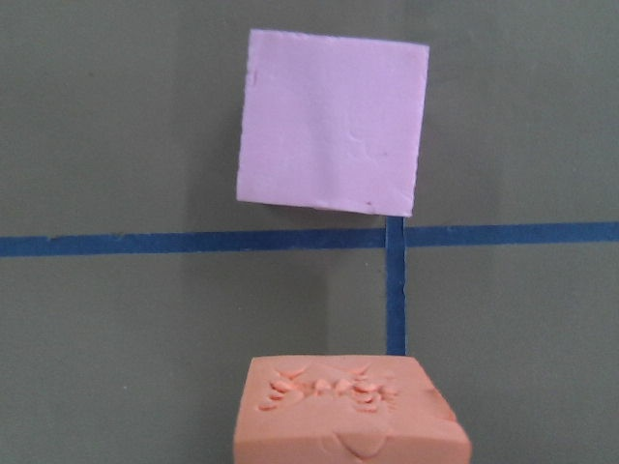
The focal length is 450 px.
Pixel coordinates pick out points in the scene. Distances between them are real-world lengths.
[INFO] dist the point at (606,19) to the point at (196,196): 21.3 cm
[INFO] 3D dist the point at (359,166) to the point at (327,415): 8.1 cm
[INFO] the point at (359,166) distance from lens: 15.6 cm
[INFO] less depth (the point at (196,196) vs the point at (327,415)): the point at (327,415)
